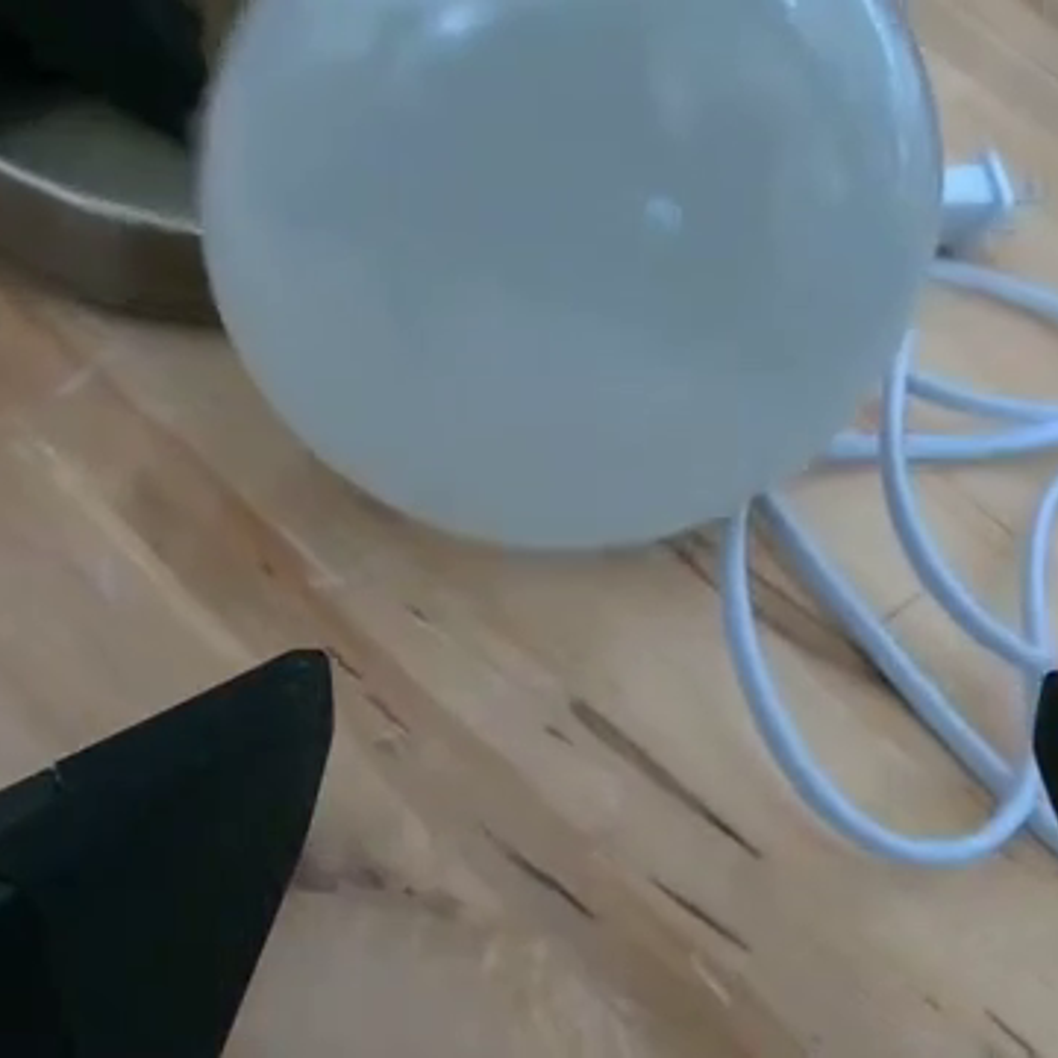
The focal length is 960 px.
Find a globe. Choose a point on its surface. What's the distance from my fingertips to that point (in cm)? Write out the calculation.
Where the fingertips would meet: at (699, 691), depth: about 10.9 cm
Globe: at (571, 265), depth: about 11.4 cm
Forward = object depth - fingertip depth = 11.4 - 10.9 = 0.5 cm
Right of the fingertips: about -1.5 cm
Down from the fingertips: about -5.0 cm
Distance = sqrt(forward^2 + right^2 + down^2) = sqrt(0.5^2 + (-1.5)^2 + (-5.0)^2) = 5.2 cm
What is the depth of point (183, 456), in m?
0.151
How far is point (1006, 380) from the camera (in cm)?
24.2
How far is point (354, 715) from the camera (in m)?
0.139
